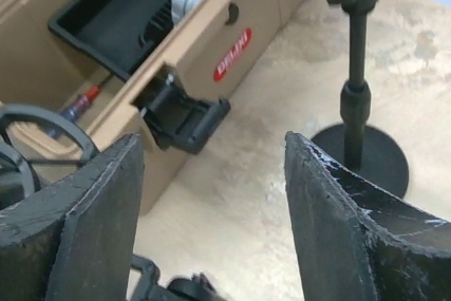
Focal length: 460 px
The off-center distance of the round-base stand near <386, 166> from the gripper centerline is 6.8 in right.
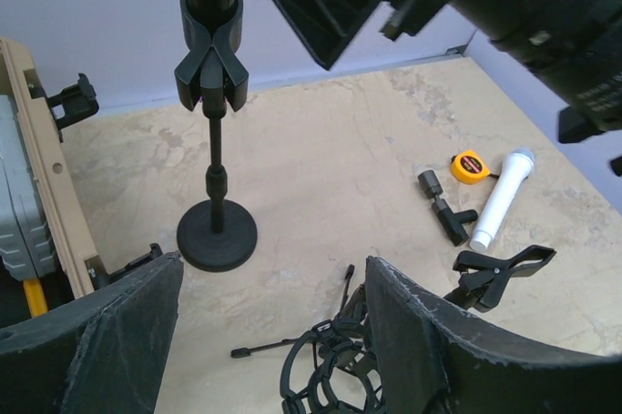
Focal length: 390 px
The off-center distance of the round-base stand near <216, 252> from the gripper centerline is 3.8 in left.
